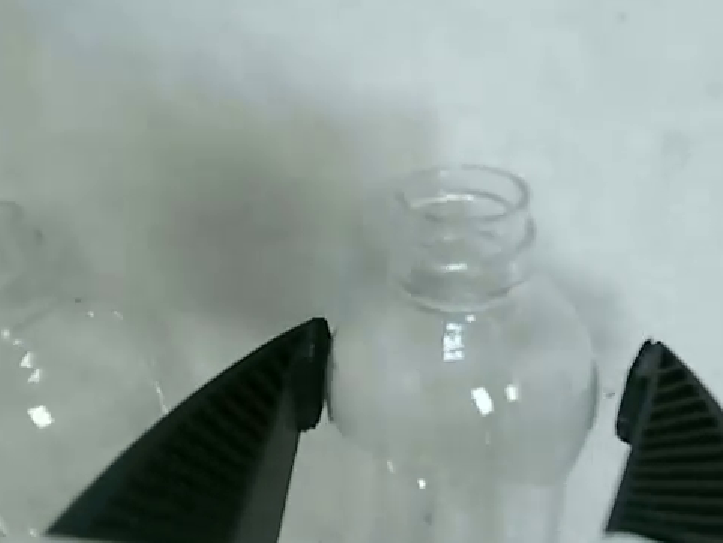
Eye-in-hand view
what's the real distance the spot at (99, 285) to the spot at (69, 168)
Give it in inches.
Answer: 0.9 in.
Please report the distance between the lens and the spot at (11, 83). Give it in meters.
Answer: 0.109 m.
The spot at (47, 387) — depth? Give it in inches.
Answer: 5.5 in.
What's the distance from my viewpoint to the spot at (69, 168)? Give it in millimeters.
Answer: 116 mm.
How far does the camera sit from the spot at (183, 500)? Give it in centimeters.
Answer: 8.9 cm.
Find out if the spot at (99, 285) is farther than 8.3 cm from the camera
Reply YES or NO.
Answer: YES.
